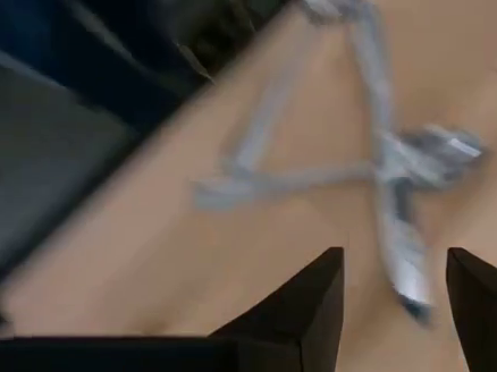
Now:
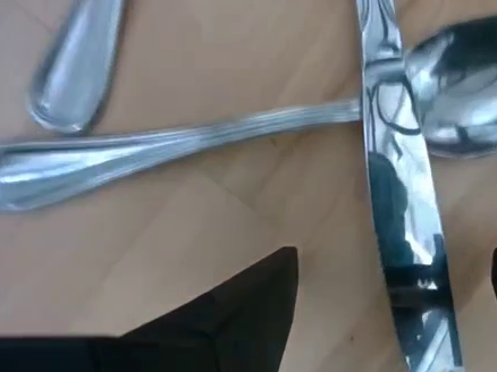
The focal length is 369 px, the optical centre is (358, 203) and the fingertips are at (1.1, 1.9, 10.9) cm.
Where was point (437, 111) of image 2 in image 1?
[410, 166]
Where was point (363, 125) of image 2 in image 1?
[375, 179]
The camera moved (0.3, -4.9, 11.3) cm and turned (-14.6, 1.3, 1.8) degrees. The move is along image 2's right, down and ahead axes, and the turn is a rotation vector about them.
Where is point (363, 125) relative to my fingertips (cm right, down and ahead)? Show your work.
In image 1: (375, 179)
Lens distortion: small
Without the rotation = (375, 179) rotated by (14.6, -1.3, -1.8) degrees = (365, 80)
Shift in y = 80 - 125 = -45 px
Pixels from centre = 80 - 203 = -123 px
Depth = (focal length · move down - pixels from centre · move ahead) / shift = (369 · (-4.9) - (-123) · 11.3) / (-45) = (-1808.1 - (-1389.9)) / (-45) = -418.2 / (-45) = 9.3 cm
Right of the camera = (x - centre x) · depth / focal length = (363 - 358) · 9.3 / 369 = 0.1 cm
Down from the camera = (y - centre y) · depth / focal length = (125 - 203) · 9.3 / 369 = -2.0 cm
From the fingertips = (right, down, depth) - fingertips = (0.1, -2.0, 9.3) - (1.1, 1.9, 10.9) = (-1.0, -3.9, -1.6) cm
Would closing now pinch that exact spot? no
